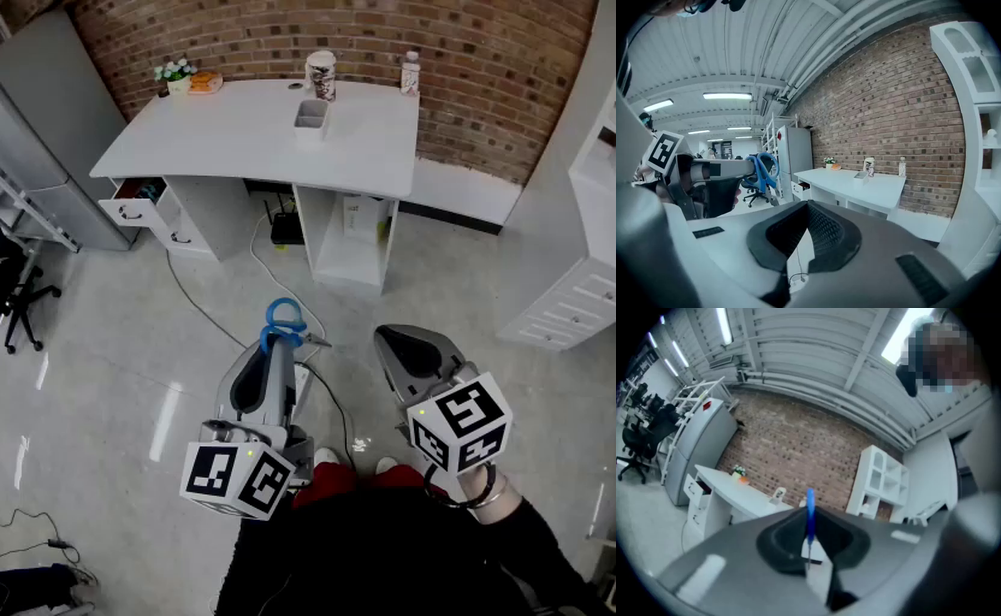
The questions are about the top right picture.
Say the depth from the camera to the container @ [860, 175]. Maybe 29.6 inches.
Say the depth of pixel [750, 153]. Maybe 172.7 inches.
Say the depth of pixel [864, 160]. Maybe 41.4 inches.
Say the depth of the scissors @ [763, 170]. Maybe 6.8 inches.
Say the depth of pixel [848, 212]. Maybe 3.0 inches.
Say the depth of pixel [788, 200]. Maybe 69.3 inches.
